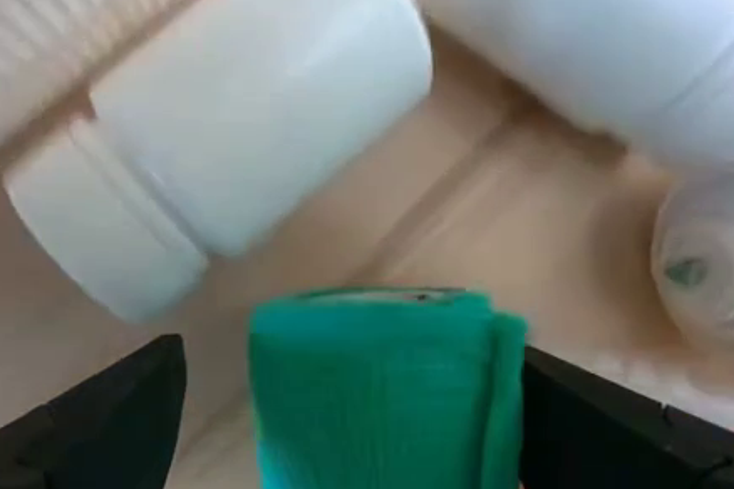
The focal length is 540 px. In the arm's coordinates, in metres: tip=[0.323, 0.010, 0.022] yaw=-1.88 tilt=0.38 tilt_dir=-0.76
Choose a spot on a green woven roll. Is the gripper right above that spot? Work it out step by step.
Green woven roll: at (392, 419)
Spot straight below the gripper: (338, 360)
Gap right in the image ≈ 0.003 m
Gap up in the image ≈ -0.005 m
Image right, in the arm's axes = (cos(yaw), sin(yaw)) = (cos(-1.88), sin(-1.88)) = (-0.304, -0.953)
Image up, in the arm's axes = (-sin(yaw), cos(yaw)) = (0.953, -0.304)
Move = gap right * image right + gap up * image up = 0.003 * (-0.304, -0.953) + (-0.005) * (0.953, -0.304) = (-0.006, -0.001) m
Goal = tip + move = (0.323, 0.010) + (-0.006, -0.001) = (0.317, 0.009) m
Length of the move = sqrt((-0.006)^2 + (-0.001)^2) = 0.006 m
Lined up (within 0.02 m)? 0.006 < 0.02, so yes
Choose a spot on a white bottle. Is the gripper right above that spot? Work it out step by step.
White bottle: at (235, 126)
Spot straight below the gripper: (338, 360)
Gap right in the image ≈ -0.022 m
Gap up in the image ≈ 0.042 m
Image right, in the arm's axes = (cos(yaw), sin(yaw)) = (cos(-1.88), sin(-1.88)) = (-0.304, -0.953)
Image up, in the arm's axes = (-sin(yaw), cos(yaw)) = (0.953, -0.304)
Move = gap right * image right + gap up * image up = -0.022 * (-0.304, -0.953) + 0.042 * (0.953, -0.304) = (0.047, 0.008) m
Goal = tip + move = (0.323, 0.010) + (0.047, 0.008) = (0.370, 0.018) m
Length of the move = sqrt(0.047^2 + 0.008^2) = 0.048 m
Lined up (within 0.02 m)? 0.048 >= 0.02, so no
